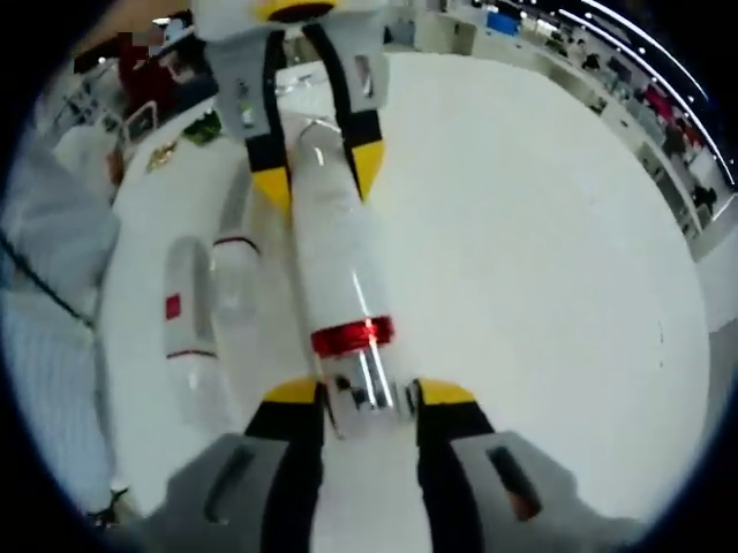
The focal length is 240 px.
From the camera's point of view, is point <241, 154> or point <343, 308> farther away?
=> Point <241, 154>
How far is point <352, 273> away from point <489, 144>? Answer in millimeters.
=> 219mm
Depth ordering question: point <305, 233> in front of point <489, 144> relative to the camera?
=> Yes
Give me the depth of point <349, 129>. Answer in millimeters.
=> 123mm
